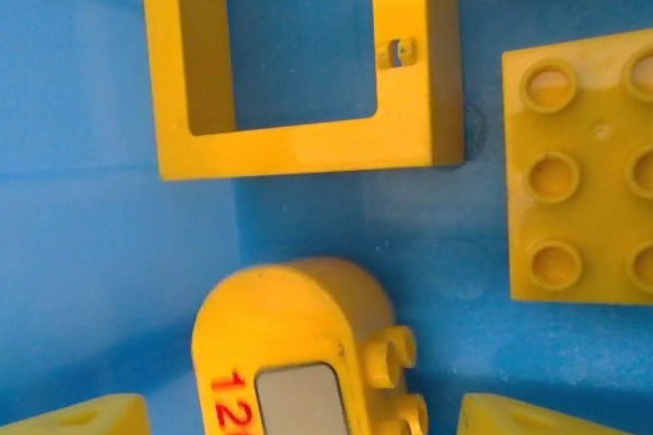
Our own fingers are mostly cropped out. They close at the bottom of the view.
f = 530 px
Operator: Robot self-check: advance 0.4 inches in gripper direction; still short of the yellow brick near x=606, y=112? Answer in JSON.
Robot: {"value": true}
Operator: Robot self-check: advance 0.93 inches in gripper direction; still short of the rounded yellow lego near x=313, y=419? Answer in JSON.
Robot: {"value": false}
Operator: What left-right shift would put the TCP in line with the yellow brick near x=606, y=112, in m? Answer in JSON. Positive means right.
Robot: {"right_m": 0.05}
